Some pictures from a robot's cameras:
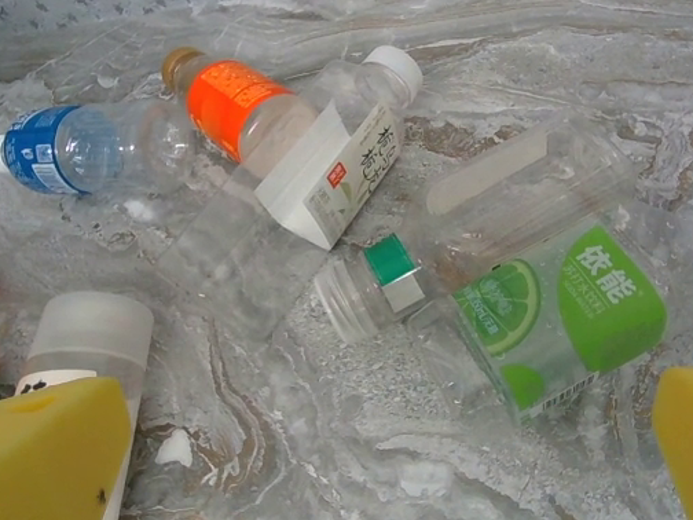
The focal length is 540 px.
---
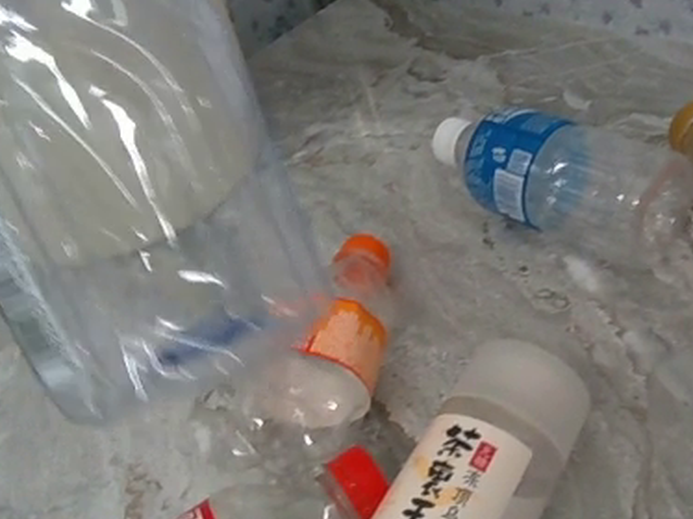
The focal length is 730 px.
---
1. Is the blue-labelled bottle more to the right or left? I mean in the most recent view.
Right
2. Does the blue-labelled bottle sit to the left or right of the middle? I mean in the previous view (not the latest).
Left
